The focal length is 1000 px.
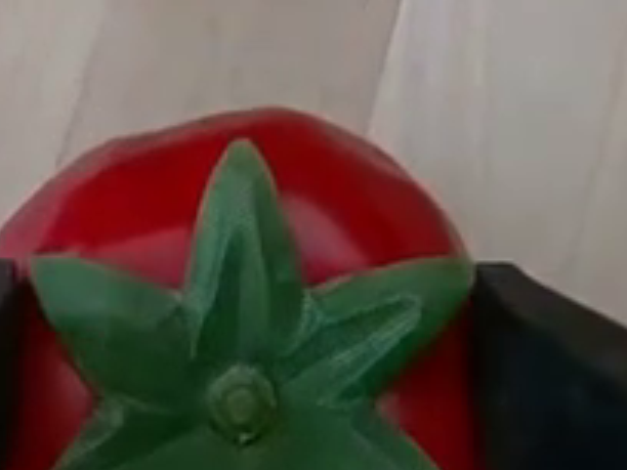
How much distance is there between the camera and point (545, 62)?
0.503 feet

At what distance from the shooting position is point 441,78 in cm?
15.2

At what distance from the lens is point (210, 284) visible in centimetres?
9.6

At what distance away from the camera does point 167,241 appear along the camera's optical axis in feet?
0.33

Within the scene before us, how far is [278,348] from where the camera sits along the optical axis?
0.10m

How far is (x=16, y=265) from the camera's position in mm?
101

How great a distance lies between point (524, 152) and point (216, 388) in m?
0.07

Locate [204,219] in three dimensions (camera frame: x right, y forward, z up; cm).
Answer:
(-1.1, 9.8, 0.2)

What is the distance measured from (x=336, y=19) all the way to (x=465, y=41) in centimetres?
2.0

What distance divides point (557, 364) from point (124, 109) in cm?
8.2

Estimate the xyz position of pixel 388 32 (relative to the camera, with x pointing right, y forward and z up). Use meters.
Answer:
(0.011, 0.152, 0.031)

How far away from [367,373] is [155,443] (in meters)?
0.02

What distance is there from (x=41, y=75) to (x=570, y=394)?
94 mm

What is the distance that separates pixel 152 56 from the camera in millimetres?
149

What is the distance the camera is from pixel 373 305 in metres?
0.10

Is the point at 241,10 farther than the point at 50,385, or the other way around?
the point at 241,10

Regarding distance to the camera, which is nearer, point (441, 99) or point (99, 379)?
point (99, 379)

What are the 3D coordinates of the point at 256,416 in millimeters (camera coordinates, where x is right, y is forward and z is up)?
(-6, 95, -17)

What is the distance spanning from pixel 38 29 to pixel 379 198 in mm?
70

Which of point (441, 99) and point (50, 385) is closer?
point (50, 385)

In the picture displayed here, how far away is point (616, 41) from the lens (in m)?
0.15
